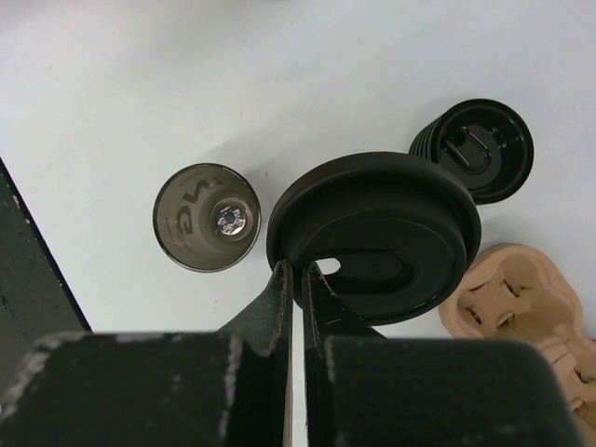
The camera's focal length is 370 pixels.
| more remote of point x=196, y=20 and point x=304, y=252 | point x=196, y=20 |
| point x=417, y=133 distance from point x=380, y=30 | 119 mm |
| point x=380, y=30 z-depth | 384 mm |
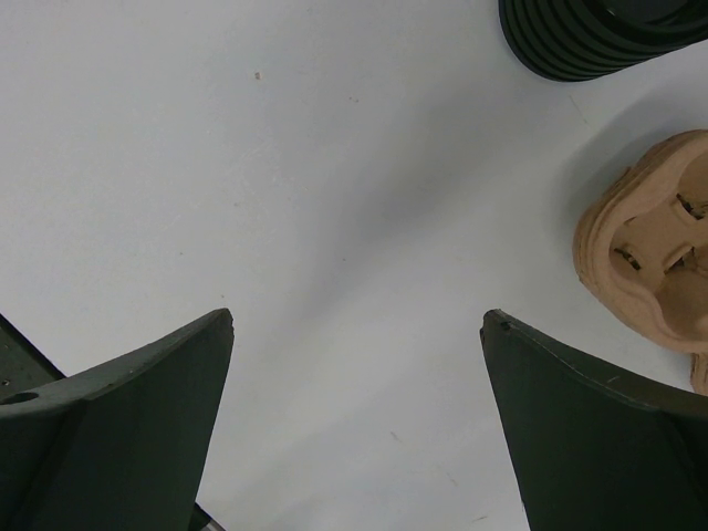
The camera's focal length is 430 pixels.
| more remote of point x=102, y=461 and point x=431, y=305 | point x=431, y=305 |
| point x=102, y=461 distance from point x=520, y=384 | 96 mm |
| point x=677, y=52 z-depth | 254 mm |
